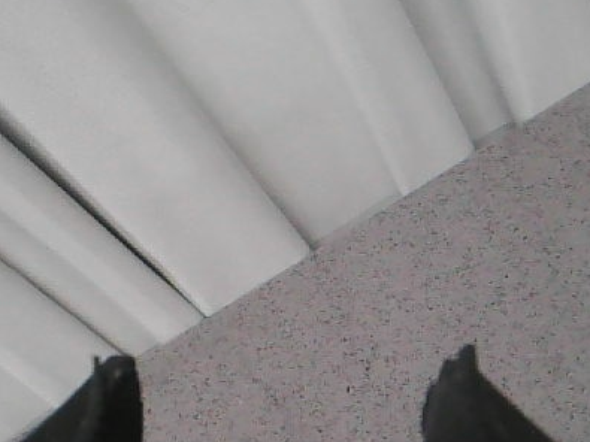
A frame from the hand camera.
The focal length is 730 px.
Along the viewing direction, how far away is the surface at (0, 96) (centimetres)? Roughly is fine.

44 centimetres

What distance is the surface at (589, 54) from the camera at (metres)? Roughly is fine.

0.58 metres

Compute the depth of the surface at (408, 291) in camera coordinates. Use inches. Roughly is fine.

21 inches

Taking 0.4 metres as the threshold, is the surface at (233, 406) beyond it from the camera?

yes

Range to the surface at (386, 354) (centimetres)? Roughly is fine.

51 centimetres

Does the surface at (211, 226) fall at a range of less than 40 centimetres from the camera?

no

